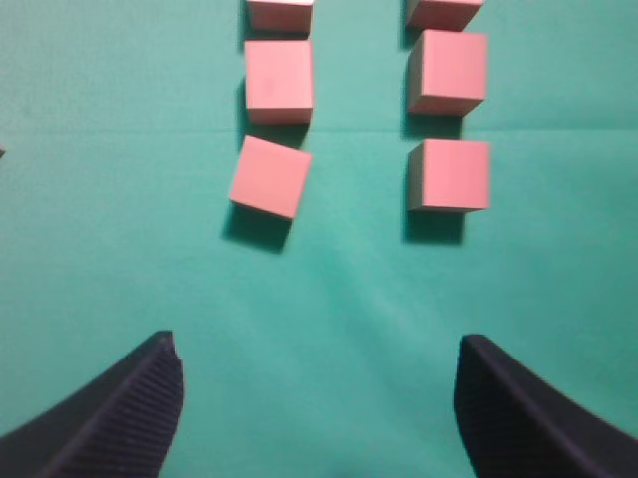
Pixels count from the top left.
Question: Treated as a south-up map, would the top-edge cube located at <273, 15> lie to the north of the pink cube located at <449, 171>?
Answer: no

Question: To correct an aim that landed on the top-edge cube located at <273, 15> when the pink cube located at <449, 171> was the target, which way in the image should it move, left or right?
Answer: right

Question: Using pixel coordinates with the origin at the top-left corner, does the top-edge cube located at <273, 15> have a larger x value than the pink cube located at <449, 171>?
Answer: no

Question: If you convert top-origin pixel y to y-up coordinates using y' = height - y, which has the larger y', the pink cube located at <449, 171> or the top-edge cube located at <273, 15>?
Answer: the top-edge cube

